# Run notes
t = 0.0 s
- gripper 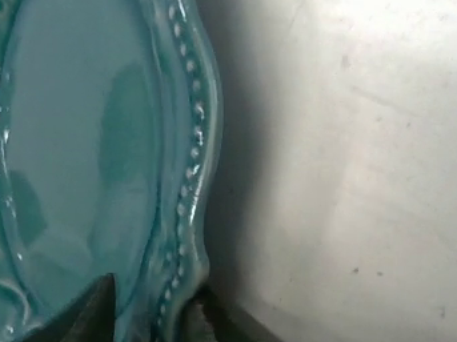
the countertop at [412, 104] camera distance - 10.2 cm
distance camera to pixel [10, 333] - 20.5 cm
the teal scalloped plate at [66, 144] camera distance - 18.7 cm
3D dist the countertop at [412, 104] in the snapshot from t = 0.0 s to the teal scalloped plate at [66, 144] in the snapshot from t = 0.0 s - 12.6 cm
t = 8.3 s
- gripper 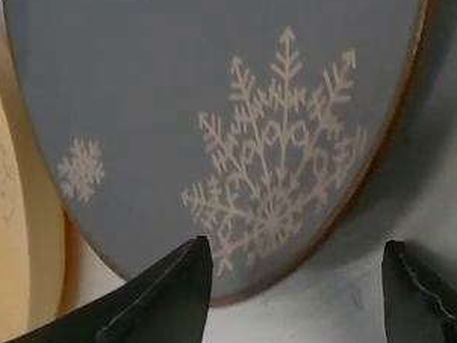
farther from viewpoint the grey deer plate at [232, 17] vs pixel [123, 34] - Pixel [123, 34]
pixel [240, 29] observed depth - 17.1 cm
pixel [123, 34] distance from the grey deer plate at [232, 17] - 6.4 cm
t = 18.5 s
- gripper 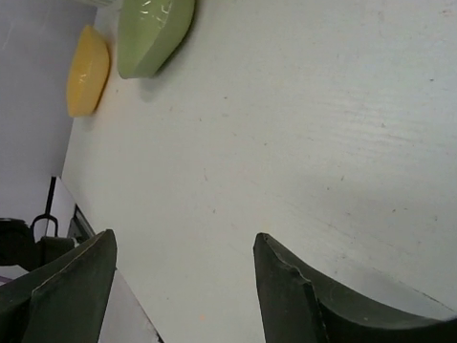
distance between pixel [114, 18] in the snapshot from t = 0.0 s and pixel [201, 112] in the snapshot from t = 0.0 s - 6.1 cm
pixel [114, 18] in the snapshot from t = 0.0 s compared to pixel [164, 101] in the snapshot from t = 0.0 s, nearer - Pixel [164, 101] in the snapshot from t = 0.0 s
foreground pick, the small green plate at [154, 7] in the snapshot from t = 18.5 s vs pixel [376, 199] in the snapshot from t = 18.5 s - Pixel [376, 199] in the snapshot from t = 18.5 s
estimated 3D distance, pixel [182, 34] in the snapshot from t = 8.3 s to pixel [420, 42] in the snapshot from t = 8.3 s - 9.7 cm
